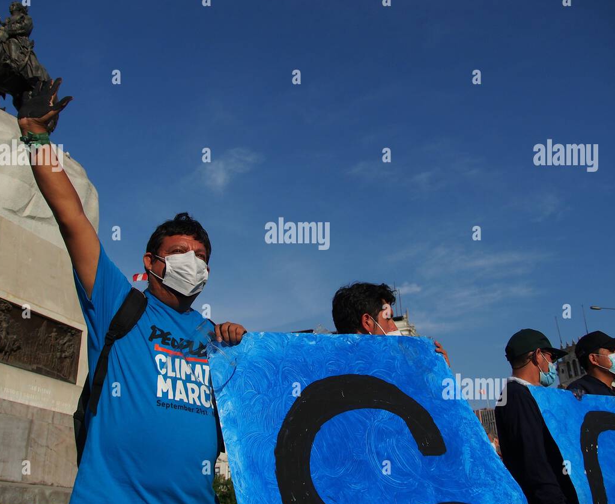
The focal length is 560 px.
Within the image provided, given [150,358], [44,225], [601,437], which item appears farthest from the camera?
[44,225]

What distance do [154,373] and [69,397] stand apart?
7839 millimetres

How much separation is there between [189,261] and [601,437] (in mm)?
3271

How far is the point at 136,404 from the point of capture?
106 inches

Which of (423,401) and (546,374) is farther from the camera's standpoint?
(546,374)

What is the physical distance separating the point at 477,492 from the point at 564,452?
1.24m

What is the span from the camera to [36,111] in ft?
9.72

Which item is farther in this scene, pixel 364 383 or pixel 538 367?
pixel 538 367

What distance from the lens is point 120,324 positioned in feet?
9.39

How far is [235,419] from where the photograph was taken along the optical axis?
2.82m

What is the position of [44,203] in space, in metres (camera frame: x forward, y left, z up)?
(10.48, 4.93, 0.91)

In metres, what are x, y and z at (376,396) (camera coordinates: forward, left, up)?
(3.17, -0.39, -0.81)

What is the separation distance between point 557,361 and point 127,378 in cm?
410

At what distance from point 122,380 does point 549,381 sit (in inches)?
162

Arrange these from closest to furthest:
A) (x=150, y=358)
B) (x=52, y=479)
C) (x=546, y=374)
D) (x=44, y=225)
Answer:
(x=150, y=358) → (x=546, y=374) → (x=52, y=479) → (x=44, y=225)

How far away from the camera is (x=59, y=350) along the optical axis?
970 centimetres

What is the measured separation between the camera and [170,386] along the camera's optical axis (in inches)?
110

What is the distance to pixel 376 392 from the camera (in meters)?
3.19

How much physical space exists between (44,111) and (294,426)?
2.12m

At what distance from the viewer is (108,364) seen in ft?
9.19

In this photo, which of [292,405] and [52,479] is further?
[52,479]

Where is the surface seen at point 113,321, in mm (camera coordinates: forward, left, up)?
(2863, 995, -354)

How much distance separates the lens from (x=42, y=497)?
7.66 meters
